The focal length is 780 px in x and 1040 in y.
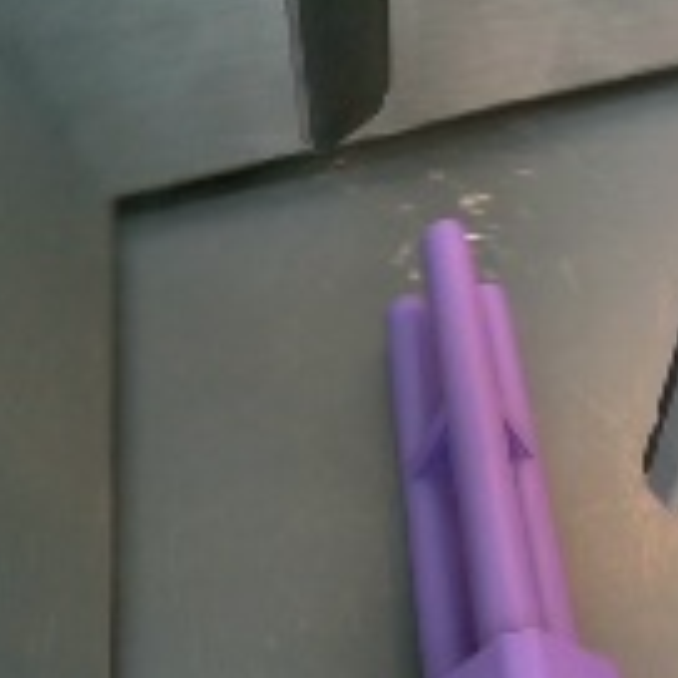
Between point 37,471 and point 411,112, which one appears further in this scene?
point 411,112

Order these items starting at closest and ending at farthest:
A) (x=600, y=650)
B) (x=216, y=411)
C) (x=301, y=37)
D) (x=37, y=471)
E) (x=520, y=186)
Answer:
(x=301, y=37) → (x=600, y=650) → (x=37, y=471) → (x=216, y=411) → (x=520, y=186)

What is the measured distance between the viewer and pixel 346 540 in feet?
0.781

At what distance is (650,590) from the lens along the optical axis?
217 millimetres

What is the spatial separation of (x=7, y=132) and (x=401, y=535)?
0.170m

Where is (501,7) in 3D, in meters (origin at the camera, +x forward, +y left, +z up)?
(0.309, -0.065, 0.098)

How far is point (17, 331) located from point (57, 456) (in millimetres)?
33

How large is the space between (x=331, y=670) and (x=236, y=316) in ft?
0.353

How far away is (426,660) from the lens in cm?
20.1

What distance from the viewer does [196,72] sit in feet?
1.009

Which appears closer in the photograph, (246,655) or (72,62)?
(246,655)

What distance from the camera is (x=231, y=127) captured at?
30.9 centimetres

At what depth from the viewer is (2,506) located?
0.219 meters

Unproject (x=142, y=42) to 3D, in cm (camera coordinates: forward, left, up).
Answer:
(30.6, 7.1, 8.1)

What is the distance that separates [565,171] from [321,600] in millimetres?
162

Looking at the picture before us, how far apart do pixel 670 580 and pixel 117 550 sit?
16.8 centimetres

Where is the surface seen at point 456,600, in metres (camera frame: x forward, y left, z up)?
(0.204, -0.031, -0.053)

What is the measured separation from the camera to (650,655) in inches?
8.18

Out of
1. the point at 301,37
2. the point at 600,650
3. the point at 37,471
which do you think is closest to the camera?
the point at 301,37

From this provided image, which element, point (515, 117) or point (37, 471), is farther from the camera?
point (515, 117)

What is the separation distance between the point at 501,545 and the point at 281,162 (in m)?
0.168

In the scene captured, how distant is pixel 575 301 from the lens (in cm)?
27.3

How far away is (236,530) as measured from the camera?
0.244 m
